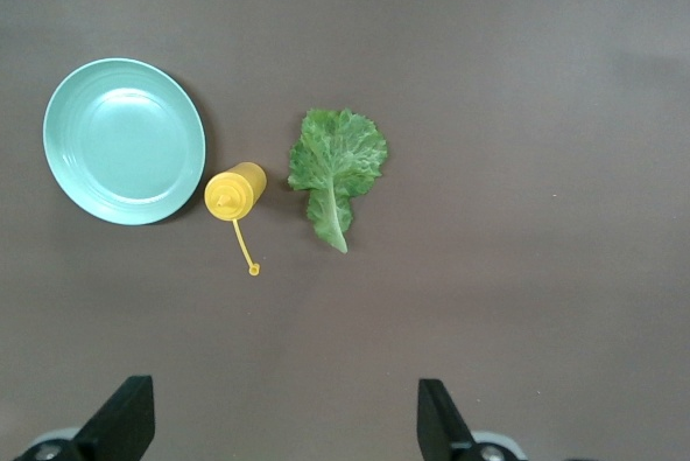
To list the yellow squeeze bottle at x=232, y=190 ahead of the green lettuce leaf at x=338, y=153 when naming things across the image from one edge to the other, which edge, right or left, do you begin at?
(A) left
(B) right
(A) left
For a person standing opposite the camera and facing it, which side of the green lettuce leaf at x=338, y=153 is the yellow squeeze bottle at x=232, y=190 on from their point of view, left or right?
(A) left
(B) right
(B) right
